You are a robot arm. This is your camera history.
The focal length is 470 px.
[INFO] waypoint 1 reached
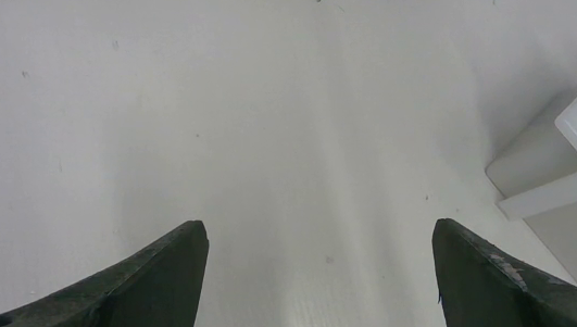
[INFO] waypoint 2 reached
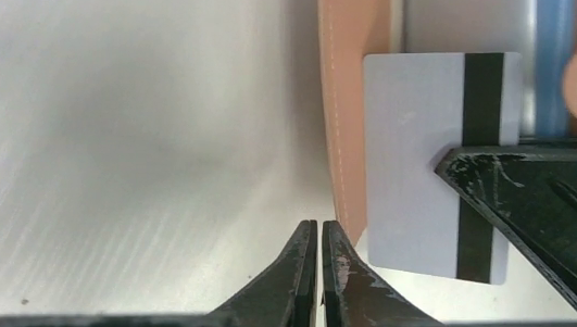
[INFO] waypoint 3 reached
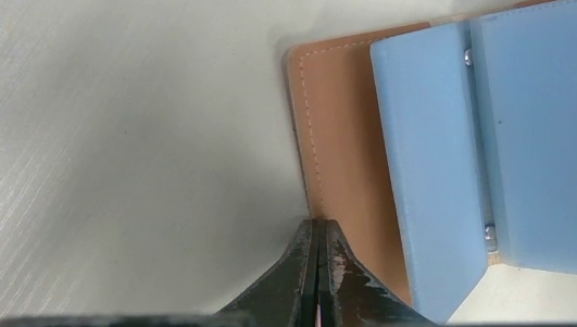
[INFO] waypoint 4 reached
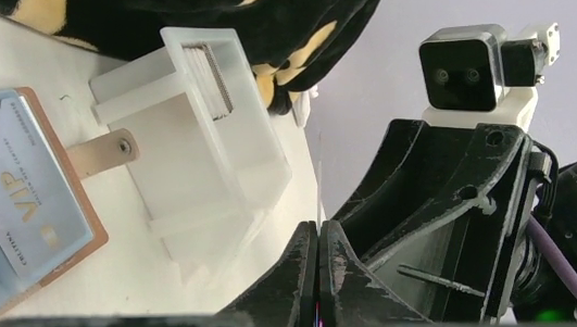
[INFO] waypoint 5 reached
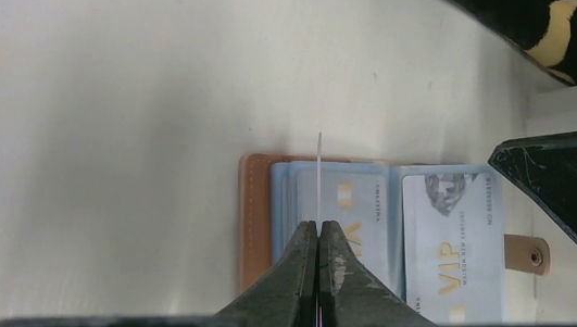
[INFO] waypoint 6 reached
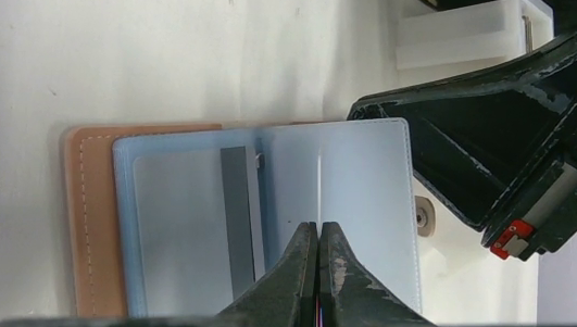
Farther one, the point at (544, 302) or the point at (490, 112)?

I think the point at (544, 302).

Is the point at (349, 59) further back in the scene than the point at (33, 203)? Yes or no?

Yes.

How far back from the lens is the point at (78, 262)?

Estimated at 13.5 cm.

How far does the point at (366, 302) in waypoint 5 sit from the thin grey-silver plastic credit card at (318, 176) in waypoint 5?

They're about 12.9 cm apart.

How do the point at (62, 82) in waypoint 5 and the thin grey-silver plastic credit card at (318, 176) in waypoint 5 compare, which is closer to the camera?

It's the point at (62, 82) in waypoint 5.

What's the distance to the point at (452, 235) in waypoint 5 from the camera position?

It's about 23.6 cm away.

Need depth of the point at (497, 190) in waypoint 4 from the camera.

It's roughly 20.6 cm from the lens.

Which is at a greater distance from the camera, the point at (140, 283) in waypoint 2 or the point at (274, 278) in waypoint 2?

The point at (140, 283) in waypoint 2 sits farther back.

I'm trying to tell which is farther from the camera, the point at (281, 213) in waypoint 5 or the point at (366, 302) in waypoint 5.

The point at (281, 213) in waypoint 5, it's more distant.

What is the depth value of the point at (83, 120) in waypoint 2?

About 14.0 cm from the camera.

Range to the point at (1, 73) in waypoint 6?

Around 12.6 cm.

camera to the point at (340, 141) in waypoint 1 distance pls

Around 26.0 cm.

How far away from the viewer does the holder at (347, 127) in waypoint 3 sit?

Maybe 14.7 cm.

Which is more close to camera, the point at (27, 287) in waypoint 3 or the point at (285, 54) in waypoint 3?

The point at (27, 287) in waypoint 3 is closer to the camera.

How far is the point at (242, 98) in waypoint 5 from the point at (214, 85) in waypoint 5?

I'd say 1.3 cm.

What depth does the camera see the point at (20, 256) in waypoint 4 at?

Its depth is about 23.9 cm.

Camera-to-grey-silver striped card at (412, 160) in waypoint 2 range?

It's roughly 16.4 cm from the lens.

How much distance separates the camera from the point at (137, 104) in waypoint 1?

It's roughly 23.8 cm from the lens.

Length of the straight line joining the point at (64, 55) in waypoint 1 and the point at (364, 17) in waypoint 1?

I get 17.0 cm.

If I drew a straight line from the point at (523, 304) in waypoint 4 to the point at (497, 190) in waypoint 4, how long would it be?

They're about 12.0 cm apart.

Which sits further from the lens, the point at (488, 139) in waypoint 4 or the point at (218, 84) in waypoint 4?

Probably the point at (218, 84) in waypoint 4.

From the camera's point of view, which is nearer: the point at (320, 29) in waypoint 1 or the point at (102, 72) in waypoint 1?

The point at (102, 72) in waypoint 1 sits closer.

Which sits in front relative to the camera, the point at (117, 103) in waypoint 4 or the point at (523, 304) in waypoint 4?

The nearer one is the point at (523, 304) in waypoint 4.

